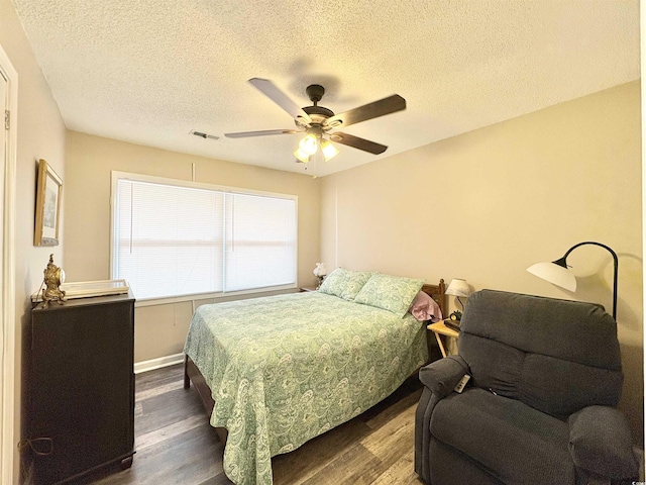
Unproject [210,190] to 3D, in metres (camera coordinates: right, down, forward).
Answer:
(-1.51, -0.70, 3.55)

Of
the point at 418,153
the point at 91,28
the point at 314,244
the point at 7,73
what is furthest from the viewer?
the point at 314,244

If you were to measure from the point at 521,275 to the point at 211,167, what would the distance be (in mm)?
3746

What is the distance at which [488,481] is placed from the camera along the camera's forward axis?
1.35 meters

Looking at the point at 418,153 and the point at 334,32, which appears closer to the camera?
the point at 334,32

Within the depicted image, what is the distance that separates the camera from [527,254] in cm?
235

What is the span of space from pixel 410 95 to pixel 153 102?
6.81 ft

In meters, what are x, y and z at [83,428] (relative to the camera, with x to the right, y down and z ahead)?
(-1.43, 1.11, 1.57)

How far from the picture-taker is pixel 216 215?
11.9 feet

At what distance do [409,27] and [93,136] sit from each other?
3263 mm

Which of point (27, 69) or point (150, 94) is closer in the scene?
point (27, 69)

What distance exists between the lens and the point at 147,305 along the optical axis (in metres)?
3.13

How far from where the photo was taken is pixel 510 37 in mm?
1473

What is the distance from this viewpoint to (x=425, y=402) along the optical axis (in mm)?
1666

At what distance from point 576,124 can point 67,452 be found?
4.16 meters

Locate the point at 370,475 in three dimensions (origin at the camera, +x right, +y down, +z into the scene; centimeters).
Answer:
(31, 149, 169)

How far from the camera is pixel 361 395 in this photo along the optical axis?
212 centimetres

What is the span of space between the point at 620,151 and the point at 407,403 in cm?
262

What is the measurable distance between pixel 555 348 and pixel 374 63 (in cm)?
211

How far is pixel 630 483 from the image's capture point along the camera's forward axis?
3.59ft

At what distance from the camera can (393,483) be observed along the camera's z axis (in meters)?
1.64

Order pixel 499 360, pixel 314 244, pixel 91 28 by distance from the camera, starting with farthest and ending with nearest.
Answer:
pixel 314 244, pixel 499 360, pixel 91 28

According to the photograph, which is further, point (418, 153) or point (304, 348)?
point (418, 153)
